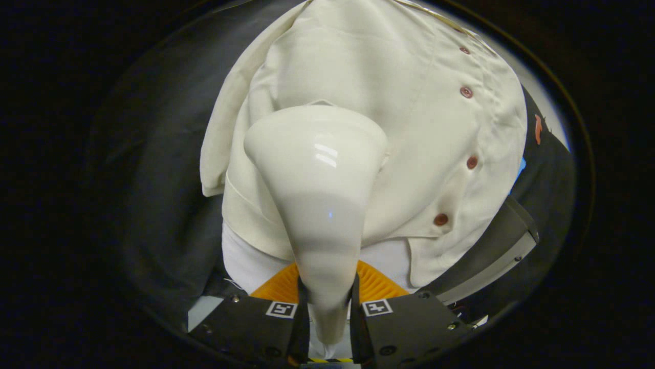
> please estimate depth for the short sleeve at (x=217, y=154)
approx. 16.3 cm
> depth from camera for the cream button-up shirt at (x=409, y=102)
approx. 11.4 cm
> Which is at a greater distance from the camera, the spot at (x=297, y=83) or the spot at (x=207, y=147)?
the spot at (x=207, y=147)
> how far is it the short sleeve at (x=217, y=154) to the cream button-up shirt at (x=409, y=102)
approx. 21.8 cm
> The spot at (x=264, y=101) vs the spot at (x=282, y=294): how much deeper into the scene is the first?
approx. 4.4 cm
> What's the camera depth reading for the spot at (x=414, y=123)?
approx. 11.9 cm
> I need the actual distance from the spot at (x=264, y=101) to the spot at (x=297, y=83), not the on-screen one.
approx. 3.5 cm
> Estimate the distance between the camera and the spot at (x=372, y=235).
approx. 13.7 cm
